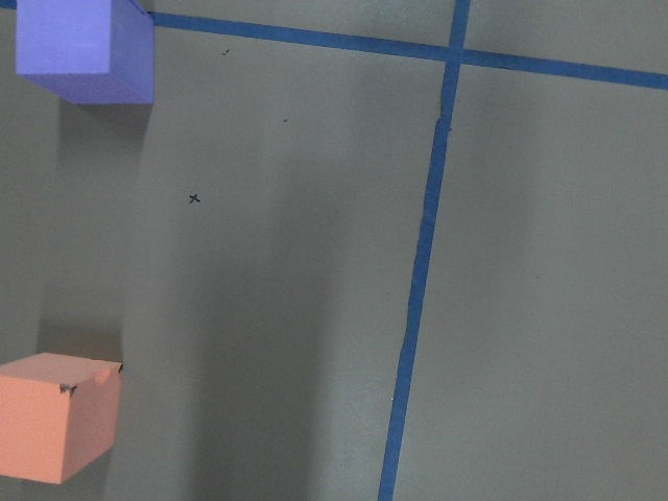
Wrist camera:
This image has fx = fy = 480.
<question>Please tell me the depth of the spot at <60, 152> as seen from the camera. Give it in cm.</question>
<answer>roughly 34.8 centimetres</answer>
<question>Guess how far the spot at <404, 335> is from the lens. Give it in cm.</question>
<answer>roughly 33.2 centimetres</answer>
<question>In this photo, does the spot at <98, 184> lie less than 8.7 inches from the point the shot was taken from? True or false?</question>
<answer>false</answer>
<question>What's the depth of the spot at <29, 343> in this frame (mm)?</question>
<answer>roughly 349 millimetres</answer>
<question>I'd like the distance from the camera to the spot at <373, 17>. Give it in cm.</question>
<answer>roughly 33.5 centimetres</answer>
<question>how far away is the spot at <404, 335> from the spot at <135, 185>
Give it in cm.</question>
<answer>roughly 21.8 centimetres</answer>
